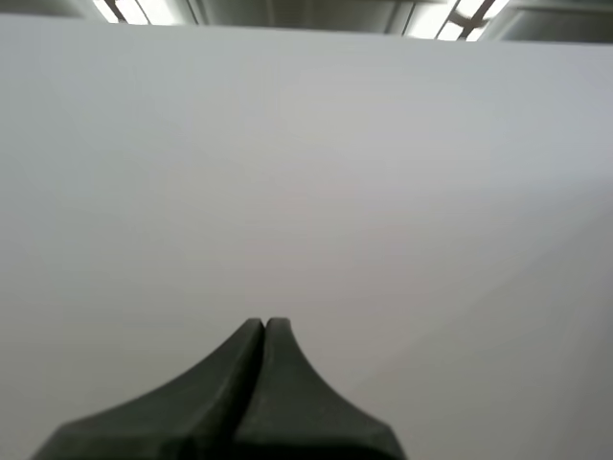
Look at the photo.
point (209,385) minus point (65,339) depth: -36.2 centimeters
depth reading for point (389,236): 45.5 centimeters
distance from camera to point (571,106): 49.8 centimeters
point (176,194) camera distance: 44.8 centimeters
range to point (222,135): 46.0 centimeters
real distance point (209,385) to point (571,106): 60.4 centimeters
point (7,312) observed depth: 43.1 centimeters
